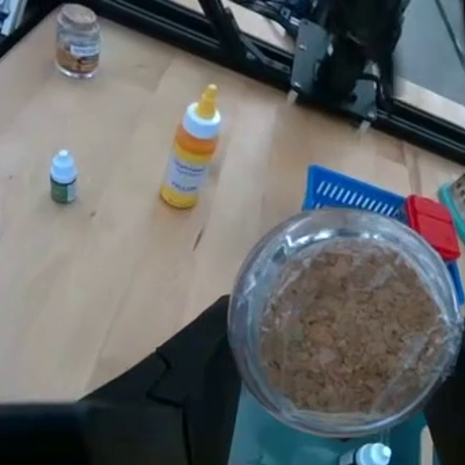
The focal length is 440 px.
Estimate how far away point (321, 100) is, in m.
0.577
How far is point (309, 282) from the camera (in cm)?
6.9
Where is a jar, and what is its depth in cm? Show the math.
Position in the image: (77, 35)
Edge pixels: (57, 41), (99, 41)
Span in pixels = 99 - 57 = 42 px
Actual span ≈ 3.8 cm
Distance = focal length * actual span / span in pixels = 440 * 3.8 / 42 = 39.8 cm
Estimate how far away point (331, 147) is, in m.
0.555
